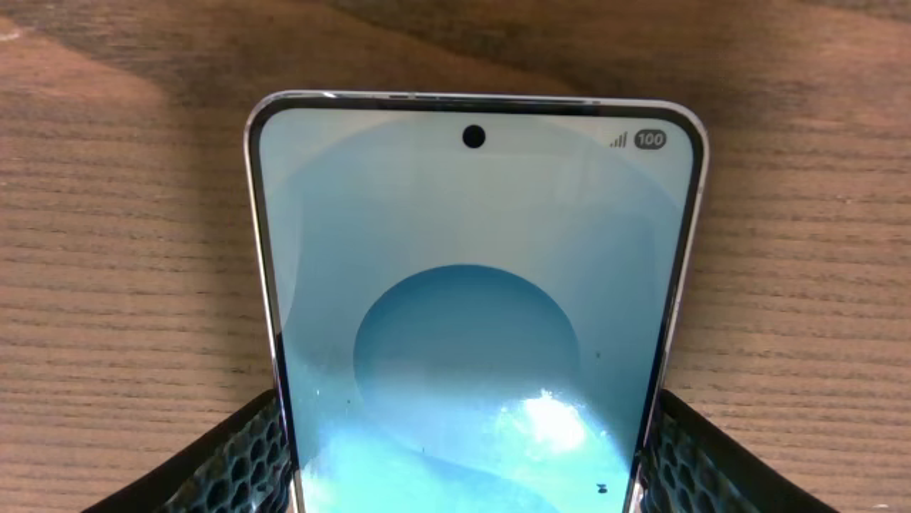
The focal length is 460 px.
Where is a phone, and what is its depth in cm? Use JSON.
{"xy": [476, 220], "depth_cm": 7.1}
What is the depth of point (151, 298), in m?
0.09
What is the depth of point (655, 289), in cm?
7.5
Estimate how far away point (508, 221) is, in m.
0.07
